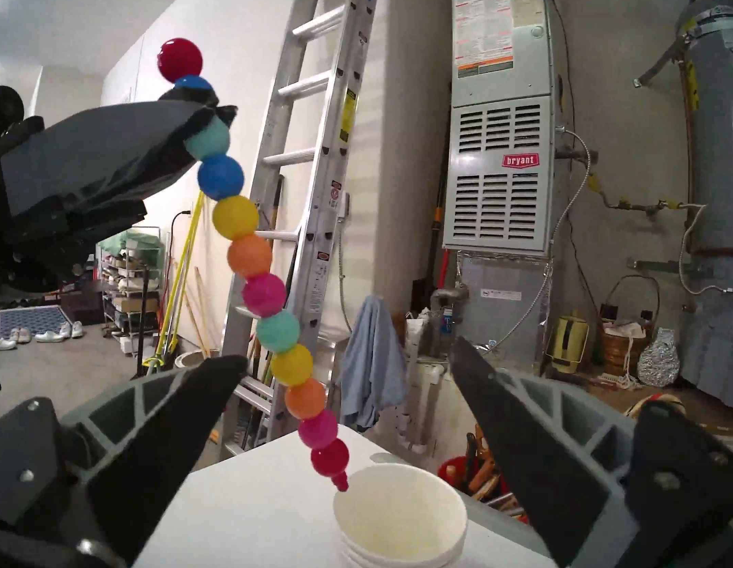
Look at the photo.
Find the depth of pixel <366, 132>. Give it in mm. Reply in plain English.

Pixel <366, 132> lies at roughly 1347 millimetres from the camera.

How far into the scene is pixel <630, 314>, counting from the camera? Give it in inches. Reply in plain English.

The camera sees pixel <630, 314> at a depth of 54.3 inches.

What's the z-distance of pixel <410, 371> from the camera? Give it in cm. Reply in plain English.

From the lens, pixel <410, 371> is about 129.9 centimetres away.

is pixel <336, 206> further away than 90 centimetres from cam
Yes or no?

yes

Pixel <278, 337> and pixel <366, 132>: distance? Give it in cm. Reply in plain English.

Between pixel <278, 337> and pixel <366, 132>, the distance is 138.9 centimetres.

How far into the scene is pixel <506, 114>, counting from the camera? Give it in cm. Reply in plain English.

Along the camera's viewing axis, pixel <506, 114> is 105.8 centimetres out.

